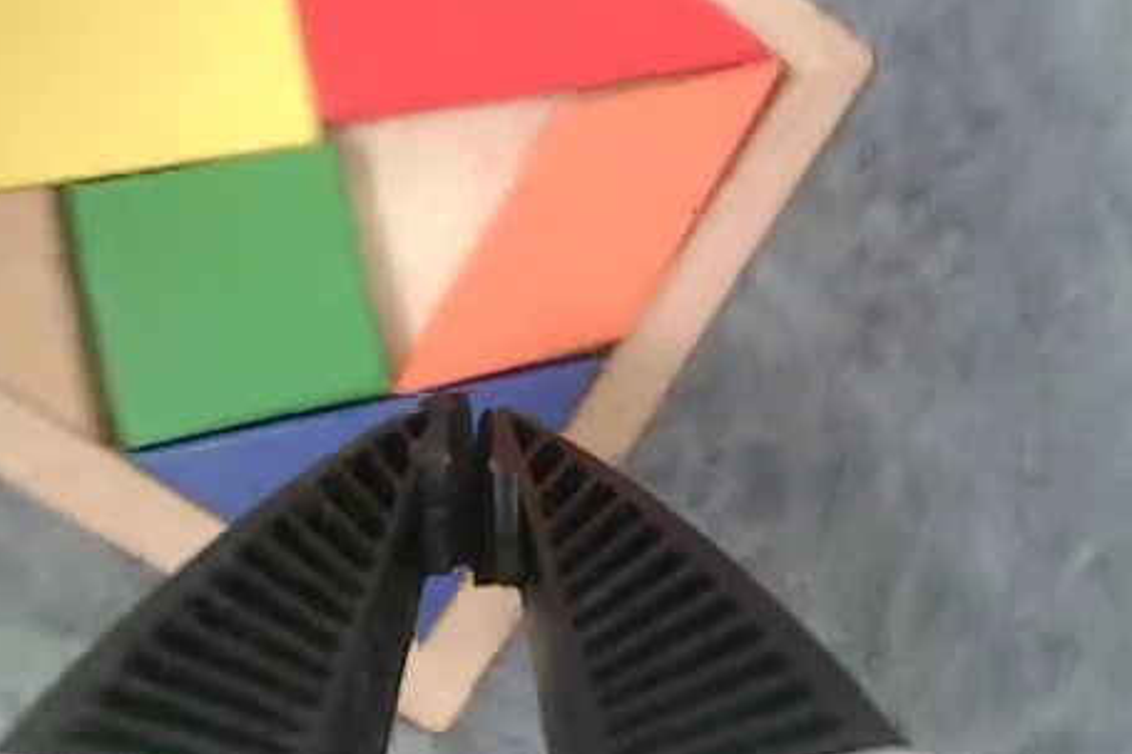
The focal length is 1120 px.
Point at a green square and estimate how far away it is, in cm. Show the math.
Location: (220, 267)
Edges: (88, 320), (360, 261)
Size in the image = √((360 − 88)² + (320 − 261)²) = 278 px
Actual size ≈ 3.7 cm
Depth = focal length × actual size / size in the image = 1120 × 3.7 / 278 = 14.9 cm
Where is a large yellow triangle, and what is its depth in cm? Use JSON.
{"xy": [115, 31], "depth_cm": 15.1}
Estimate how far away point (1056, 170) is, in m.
0.19
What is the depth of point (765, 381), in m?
0.18
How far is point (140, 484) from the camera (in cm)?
15.1
